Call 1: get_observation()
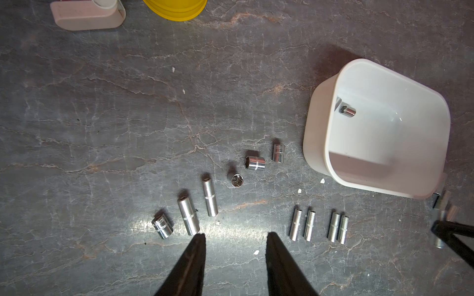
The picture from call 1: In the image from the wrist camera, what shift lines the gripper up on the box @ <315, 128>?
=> Right by 117 millimeters and up by 1 millimeter.
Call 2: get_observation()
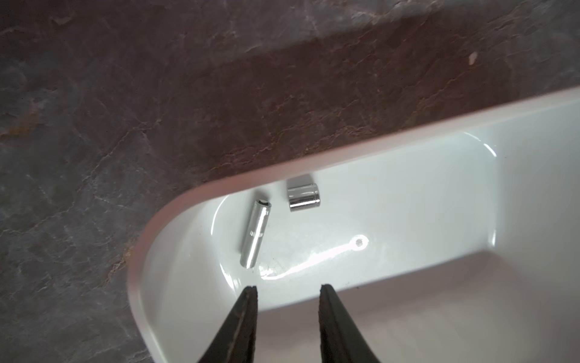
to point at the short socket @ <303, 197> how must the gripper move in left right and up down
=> Right by 11 millimeters and up by 13 millimeters.
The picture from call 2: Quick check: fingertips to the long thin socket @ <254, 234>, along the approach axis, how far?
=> 51 millimeters.
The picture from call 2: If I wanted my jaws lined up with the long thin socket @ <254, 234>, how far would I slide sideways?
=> Left by 24 millimeters.
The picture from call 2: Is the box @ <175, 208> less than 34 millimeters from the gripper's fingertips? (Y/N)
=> N.
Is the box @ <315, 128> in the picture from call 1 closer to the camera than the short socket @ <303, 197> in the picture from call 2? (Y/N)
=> N.
